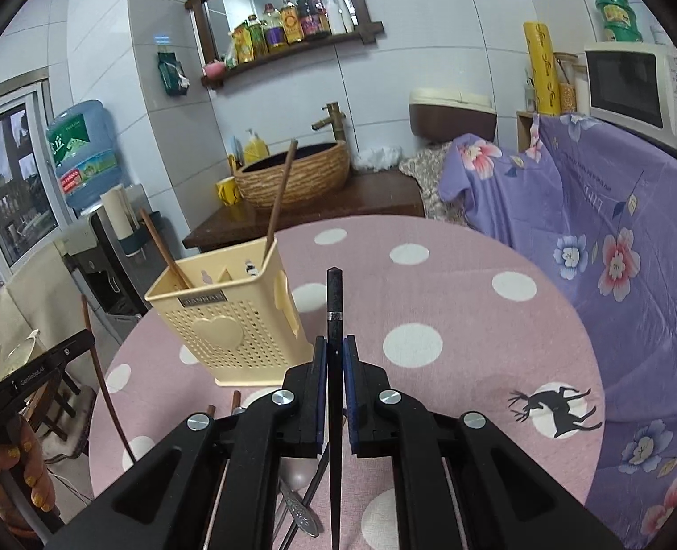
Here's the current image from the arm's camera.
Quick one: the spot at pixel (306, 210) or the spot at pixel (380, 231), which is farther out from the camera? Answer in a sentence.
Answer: The spot at pixel (306, 210) sits farther back.
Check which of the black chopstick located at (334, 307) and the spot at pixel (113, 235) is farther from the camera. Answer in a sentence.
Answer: The spot at pixel (113, 235) is further.
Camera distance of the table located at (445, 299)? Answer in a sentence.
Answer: I'd say 36.1 centimetres.
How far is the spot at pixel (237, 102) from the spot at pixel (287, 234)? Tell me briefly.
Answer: Just about 78.3 centimetres.
